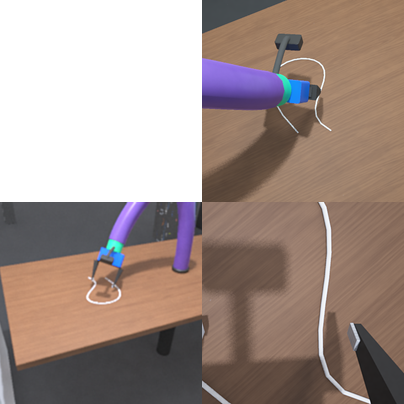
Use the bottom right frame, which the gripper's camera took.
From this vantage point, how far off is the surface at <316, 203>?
Depth: 167 millimetres.
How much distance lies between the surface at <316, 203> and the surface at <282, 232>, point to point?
Straight line: 35 millimetres.
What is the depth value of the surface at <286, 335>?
It's roughly 174 millimetres from the lens.
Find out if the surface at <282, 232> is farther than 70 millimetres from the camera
Yes
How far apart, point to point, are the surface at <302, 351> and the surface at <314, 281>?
Around 60 millimetres.
